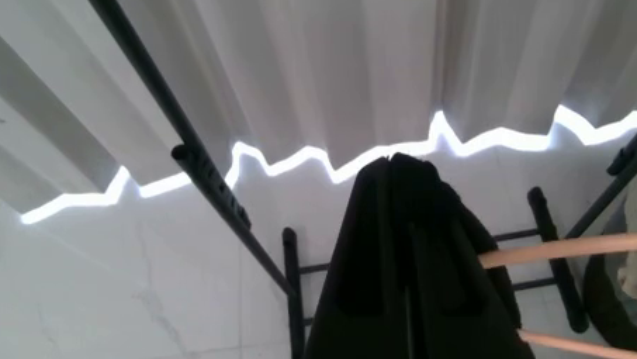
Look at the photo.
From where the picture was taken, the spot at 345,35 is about 103.0 cm away.
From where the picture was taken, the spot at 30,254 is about 136.9 cm away.
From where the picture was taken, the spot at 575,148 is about 130.8 cm away.
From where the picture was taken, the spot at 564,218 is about 121.7 cm away.
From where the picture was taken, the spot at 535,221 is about 123.1 cm away.
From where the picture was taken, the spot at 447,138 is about 135.0 cm away.
